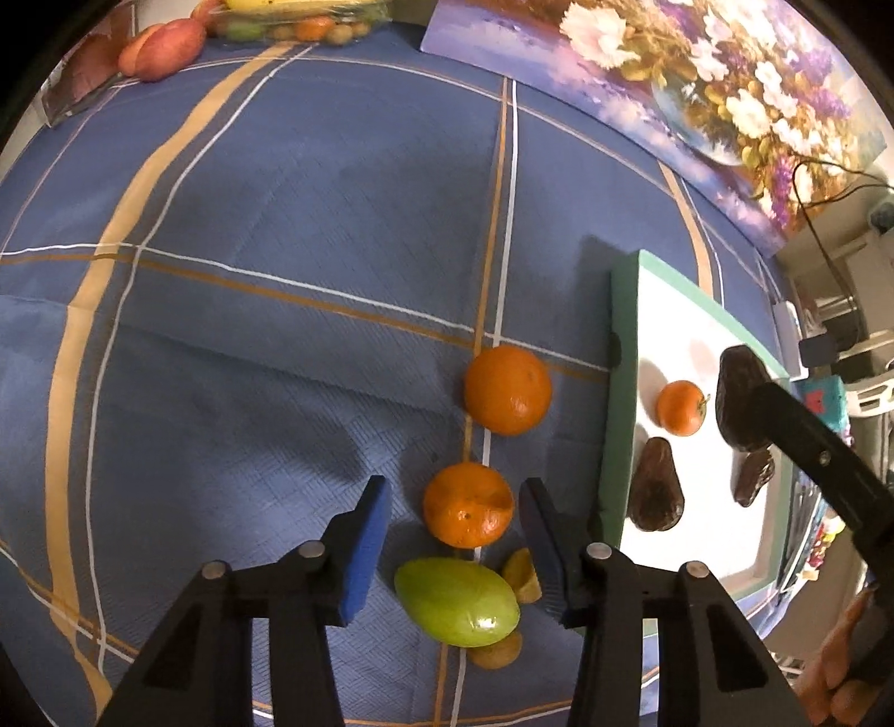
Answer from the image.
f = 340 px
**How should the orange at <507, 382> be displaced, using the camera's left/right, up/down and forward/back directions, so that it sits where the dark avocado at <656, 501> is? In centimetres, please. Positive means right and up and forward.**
(+8.3, -6.0, +1.6)

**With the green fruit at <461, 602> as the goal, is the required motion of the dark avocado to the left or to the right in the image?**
left

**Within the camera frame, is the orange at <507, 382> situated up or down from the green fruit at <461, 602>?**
up

